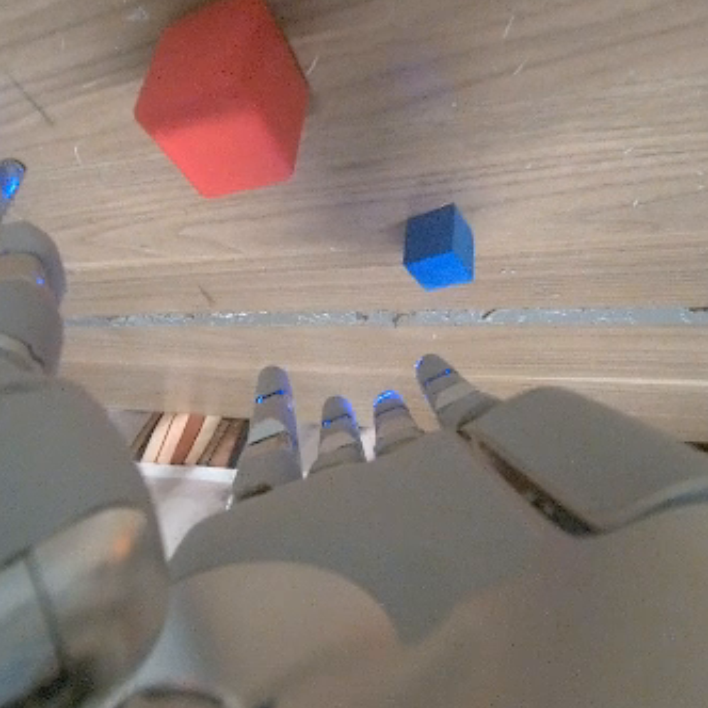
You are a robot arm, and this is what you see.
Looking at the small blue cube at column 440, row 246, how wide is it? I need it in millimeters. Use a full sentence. Width-wise, the small blue cube at column 440, row 246 comes in at 35mm.
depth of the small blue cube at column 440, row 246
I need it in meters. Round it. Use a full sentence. Looking through the camera, the small blue cube at column 440, row 246 is about 0.22m away.
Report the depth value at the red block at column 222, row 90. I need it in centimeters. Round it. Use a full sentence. From the lens, the red block at column 222, row 90 is about 14cm away.
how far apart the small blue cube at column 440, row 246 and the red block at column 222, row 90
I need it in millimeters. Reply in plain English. Straight-line distance, the small blue cube at column 440, row 246 to the red block at column 222, row 90: 117mm.
